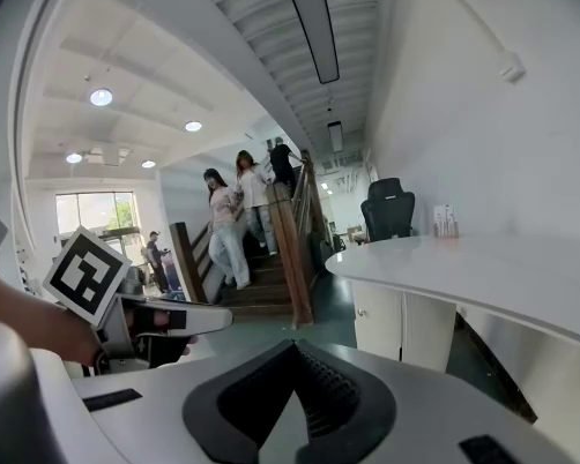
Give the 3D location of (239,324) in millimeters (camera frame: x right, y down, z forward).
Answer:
(-568, 1014, 1737)

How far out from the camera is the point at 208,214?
256.2 cm

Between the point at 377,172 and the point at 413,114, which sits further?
the point at 377,172

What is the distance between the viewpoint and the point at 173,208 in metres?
1.978

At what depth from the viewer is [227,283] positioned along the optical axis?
2.401 metres

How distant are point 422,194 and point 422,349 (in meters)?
1.495

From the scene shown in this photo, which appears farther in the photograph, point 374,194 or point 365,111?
point 365,111

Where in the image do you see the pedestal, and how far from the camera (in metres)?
(401, 324), 0.408 metres

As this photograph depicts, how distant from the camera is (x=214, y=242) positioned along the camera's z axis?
2173mm

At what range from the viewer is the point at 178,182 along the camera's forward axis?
83.03 inches

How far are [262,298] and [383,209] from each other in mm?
1652

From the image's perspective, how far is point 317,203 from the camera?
346.1cm

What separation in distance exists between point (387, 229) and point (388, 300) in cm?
129.5

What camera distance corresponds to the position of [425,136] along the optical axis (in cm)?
106.5

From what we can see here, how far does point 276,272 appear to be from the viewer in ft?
6.995

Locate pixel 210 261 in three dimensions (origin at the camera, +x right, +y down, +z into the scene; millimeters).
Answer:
(-1119, 398, 2339)

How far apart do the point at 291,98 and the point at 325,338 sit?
2708 millimetres

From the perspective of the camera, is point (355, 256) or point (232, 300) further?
point (232, 300)
